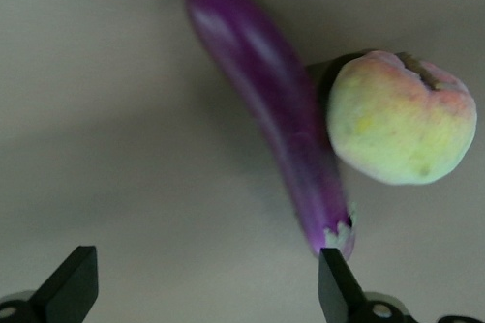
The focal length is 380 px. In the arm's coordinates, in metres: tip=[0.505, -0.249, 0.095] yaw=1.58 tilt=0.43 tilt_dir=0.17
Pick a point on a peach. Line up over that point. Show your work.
Peach: pixel (402, 119)
Going straight down, the gripper lands at: (205, 131)
Gap right in the picture ≈ 0.100 m
Gap up in the picture ≈ 0.038 m
Picture right, in the arm's axes = (cos(yaw), sin(yaw)) = (cos(1.58), sin(1.58)) = (-0.009, 1.000)
Picture up, in the arm's axes = (-sin(yaw), cos(yaw)) = (-1.000, -0.009)
Move = gap right * picture right + gap up * picture up = 0.100 * (-0.009, 1.000) + 0.038 * (-1.000, -0.009) = (-0.039, 0.100) m
Goal = tip + move = (0.505, -0.249) + (-0.039, 0.100) = (0.466, -0.149) m
Length of the move = sqrt((-0.039)^2 + 0.100^2) = 0.107 m
Lined up before the move (within 0.02 m)? 0.107 >= 0.02, so no
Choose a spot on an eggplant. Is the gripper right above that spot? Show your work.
Eggplant: pixel (269, 104)
Going straight down, the gripper lands at: (205, 131)
Gap right in the picture ≈ 0.038 m
Gap up in the picture ≈ 0.034 m
Picture right, in the arm's axes = (cos(yaw), sin(yaw)) = (cos(1.58), sin(1.58)) = (-0.009, 1.000)
Picture up, in the arm's axes = (-sin(yaw), cos(yaw)) = (-1.000, -0.009)
Move = gap right * picture right + gap up * picture up = 0.038 * (-0.009, 1.000) + 0.034 * (-1.000, -0.009) = (-0.034, 0.038) m
Goal = tip + move = (0.505, -0.249) + (-0.034, 0.038) = (0.471, -0.211) m
Length of the move = sqrt((-0.034)^2 + 0.038^2) = 0.051 m
Lined up (within 0.02 m)? 0.051 >= 0.02, so no
